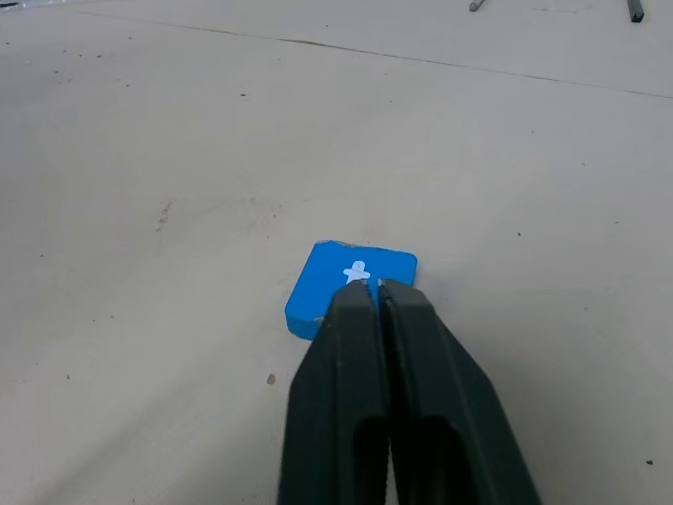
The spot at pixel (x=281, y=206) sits 0.16 m from the camera.
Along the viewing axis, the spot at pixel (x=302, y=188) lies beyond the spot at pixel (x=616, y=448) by 0.08 m.
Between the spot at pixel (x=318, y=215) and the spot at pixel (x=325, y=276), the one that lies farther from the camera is the spot at pixel (x=318, y=215).
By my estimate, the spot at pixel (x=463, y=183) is 0.16 m from the camera.
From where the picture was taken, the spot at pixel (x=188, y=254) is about 0.15 m away.
